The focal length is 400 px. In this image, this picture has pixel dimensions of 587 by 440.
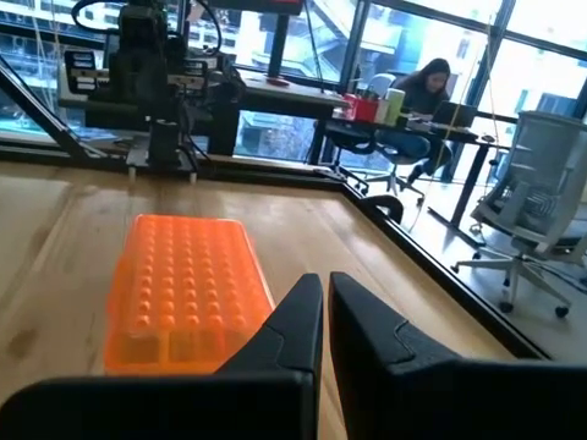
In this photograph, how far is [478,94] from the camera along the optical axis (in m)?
3.858

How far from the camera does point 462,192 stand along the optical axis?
10.312 ft

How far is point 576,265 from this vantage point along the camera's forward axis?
9.952 feet

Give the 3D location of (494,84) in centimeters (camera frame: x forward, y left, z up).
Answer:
(399.5, -199.7, 134.4)

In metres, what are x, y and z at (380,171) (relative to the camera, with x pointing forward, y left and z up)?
(3.480, -0.755, 0.419)

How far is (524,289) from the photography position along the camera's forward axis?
2.497m

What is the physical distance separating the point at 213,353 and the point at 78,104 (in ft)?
1.417

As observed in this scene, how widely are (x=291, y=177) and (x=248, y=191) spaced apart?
0.120 m

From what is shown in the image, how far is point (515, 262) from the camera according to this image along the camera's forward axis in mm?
2430

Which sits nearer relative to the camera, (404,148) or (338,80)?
(404,148)

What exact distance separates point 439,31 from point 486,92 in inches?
30.61

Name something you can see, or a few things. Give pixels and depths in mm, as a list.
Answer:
- box (185,287): 313 mm

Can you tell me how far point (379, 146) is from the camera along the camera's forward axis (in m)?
2.861

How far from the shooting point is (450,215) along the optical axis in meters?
3.370

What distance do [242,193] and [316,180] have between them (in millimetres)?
182

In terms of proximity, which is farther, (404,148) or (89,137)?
(404,148)

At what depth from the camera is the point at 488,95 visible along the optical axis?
12.731 feet

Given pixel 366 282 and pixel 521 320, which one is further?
pixel 521 320
